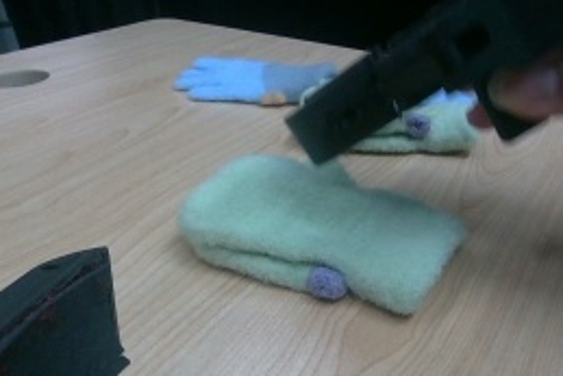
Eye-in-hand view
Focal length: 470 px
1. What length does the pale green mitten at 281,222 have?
~10.4 cm
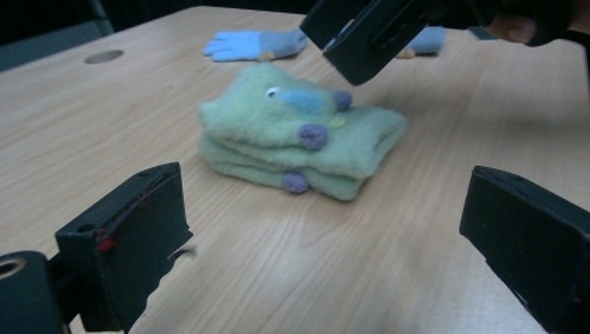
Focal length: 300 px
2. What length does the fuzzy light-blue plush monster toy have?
~10.6 cm
